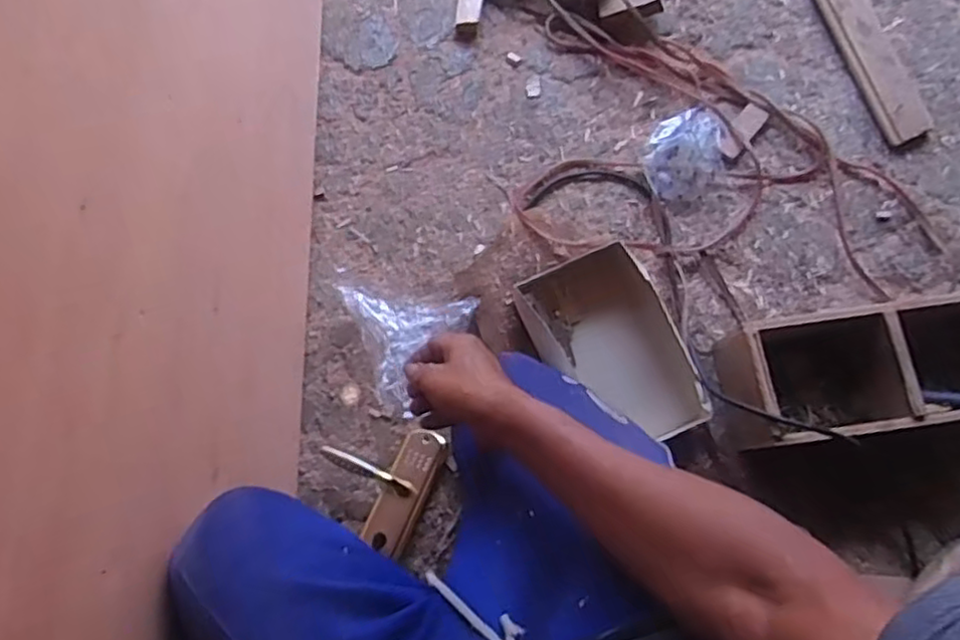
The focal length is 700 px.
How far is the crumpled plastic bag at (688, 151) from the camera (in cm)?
84.3
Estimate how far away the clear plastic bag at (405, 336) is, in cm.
76.5
